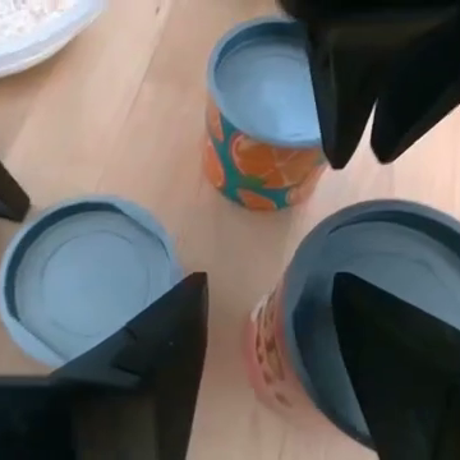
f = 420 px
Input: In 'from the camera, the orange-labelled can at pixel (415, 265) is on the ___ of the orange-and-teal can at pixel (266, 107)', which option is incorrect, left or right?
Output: left
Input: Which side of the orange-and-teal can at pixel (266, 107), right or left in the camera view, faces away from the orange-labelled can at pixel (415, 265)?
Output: left
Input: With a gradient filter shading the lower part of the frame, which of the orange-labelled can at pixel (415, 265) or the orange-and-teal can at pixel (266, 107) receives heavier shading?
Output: the orange-labelled can
